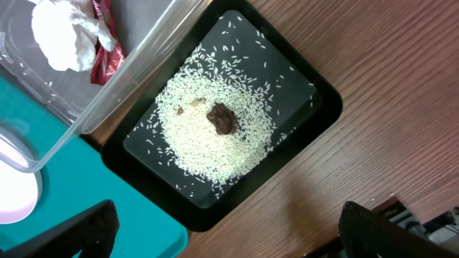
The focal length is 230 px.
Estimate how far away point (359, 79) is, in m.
0.286
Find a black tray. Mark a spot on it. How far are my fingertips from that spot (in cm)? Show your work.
Where the fingertips would meet: at (226, 213), depth ≈ 9.5 cm
Black tray: at (198, 211), depth ≈ 36.5 cm
Ahead = object depth - fingertip depth = 36.5 - 9.5 = 27.0 cm
Right of the fingertips ≈ -4.6 cm
Down from the fingertips ≈ 9.6 cm
Total distance = √(ahead² + right² + down²) = √(27.0² + (-4.6)² + 9.6²) = 29.0 cm
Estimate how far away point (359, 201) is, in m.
0.344
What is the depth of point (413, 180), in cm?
32.6
